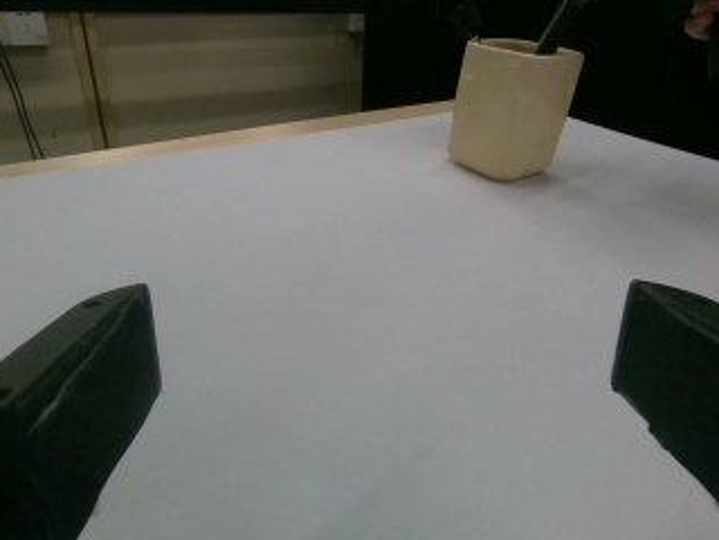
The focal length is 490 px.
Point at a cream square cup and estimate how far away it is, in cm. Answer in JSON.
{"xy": [517, 84], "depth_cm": 39.6}
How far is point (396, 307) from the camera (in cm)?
27.7
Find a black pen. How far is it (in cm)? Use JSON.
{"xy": [553, 34], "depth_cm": 40.2}
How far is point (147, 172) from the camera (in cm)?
40.8
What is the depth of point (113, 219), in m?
0.339
